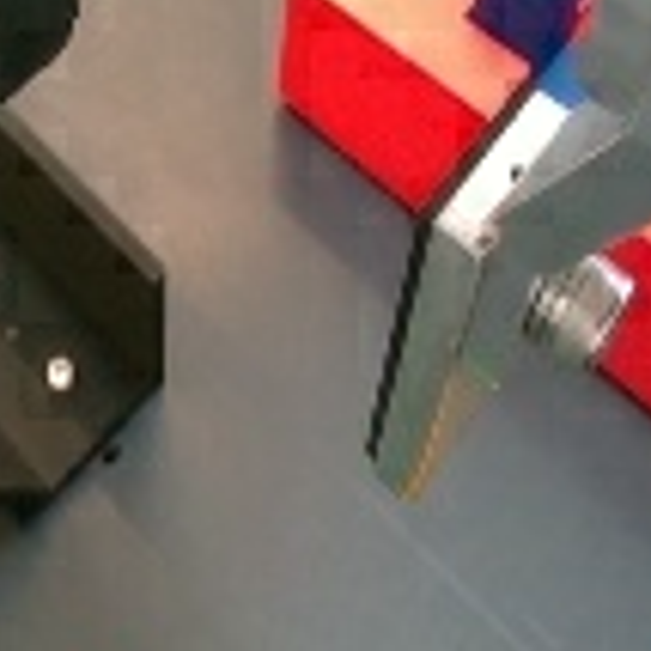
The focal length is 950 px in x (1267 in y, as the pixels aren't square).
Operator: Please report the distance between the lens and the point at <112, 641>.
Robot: 11.8 in
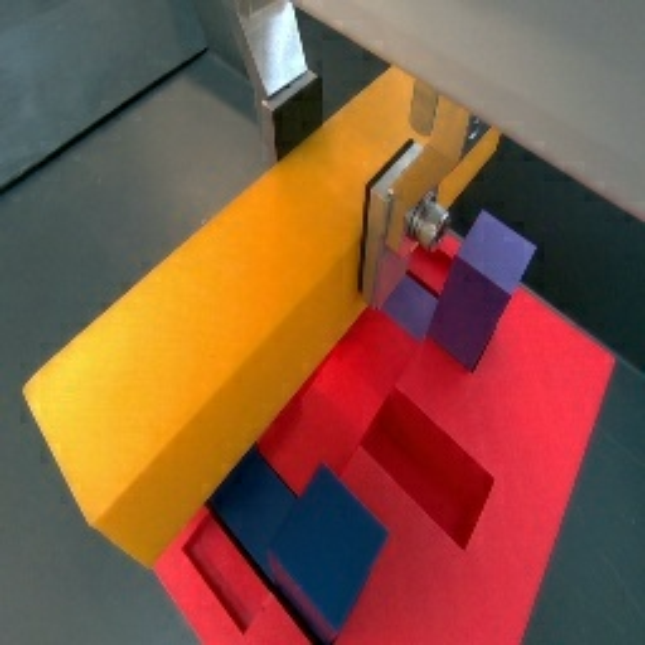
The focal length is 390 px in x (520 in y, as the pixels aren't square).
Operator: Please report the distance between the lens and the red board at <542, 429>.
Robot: 8.3 in
